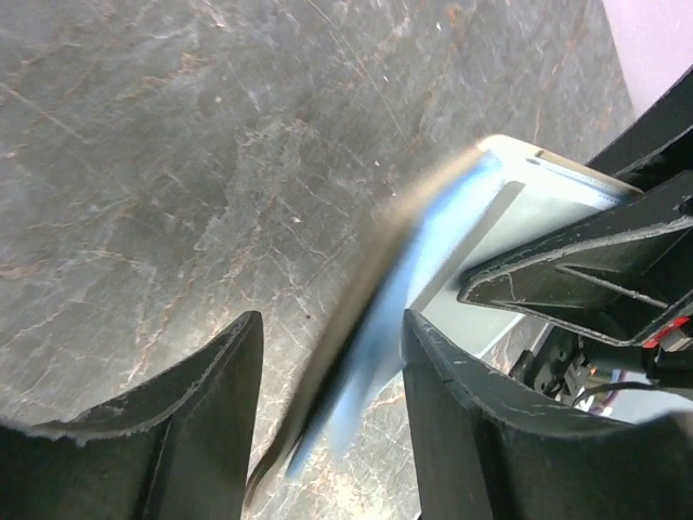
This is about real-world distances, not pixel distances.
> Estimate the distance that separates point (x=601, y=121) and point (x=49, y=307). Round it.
Approximately 53 centimeters
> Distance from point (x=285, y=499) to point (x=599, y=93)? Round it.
Approximately 50 centimeters
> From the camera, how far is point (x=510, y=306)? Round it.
Approximately 18 centimeters
